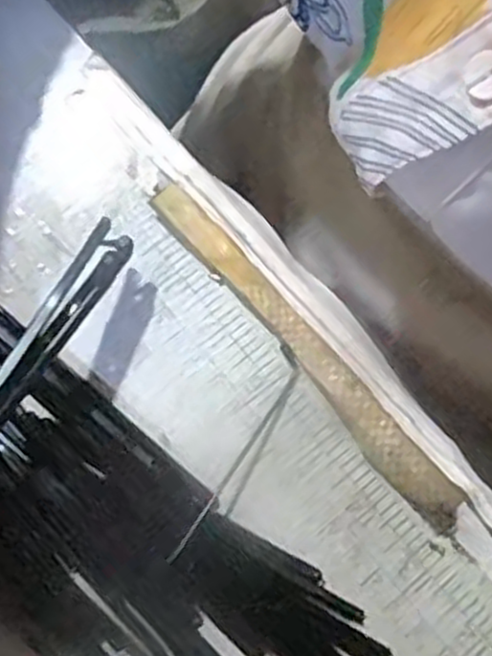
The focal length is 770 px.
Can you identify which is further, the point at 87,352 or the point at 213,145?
the point at 213,145

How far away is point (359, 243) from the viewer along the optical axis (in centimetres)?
34.5

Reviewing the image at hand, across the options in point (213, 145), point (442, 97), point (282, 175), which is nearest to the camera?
point (442, 97)

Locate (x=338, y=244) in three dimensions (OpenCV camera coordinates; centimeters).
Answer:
(4.3, -3.8, 35.2)

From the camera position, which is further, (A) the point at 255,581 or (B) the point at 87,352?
(B) the point at 87,352

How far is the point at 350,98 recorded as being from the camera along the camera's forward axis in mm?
232

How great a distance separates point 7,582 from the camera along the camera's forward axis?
0.23 m

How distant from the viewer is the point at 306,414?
0.25 meters

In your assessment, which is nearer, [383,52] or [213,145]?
[383,52]

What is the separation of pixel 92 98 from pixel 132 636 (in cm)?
18.4

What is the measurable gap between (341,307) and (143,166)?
0.279 ft

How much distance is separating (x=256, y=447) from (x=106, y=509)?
50 mm

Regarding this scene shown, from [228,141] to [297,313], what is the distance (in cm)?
20.2

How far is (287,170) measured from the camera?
1.271 ft

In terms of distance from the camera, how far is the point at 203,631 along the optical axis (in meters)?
0.23

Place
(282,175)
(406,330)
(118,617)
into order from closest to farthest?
(118,617)
(406,330)
(282,175)

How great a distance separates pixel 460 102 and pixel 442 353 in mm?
138

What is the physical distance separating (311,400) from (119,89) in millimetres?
132

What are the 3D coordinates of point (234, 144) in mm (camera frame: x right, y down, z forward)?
(-6, -100, 423)

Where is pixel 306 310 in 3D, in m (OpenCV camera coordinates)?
(0.020, -0.006, 0.254)

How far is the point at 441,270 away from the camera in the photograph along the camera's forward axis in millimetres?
324

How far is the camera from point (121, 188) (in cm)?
27.1

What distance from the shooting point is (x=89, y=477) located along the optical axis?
0.24 meters
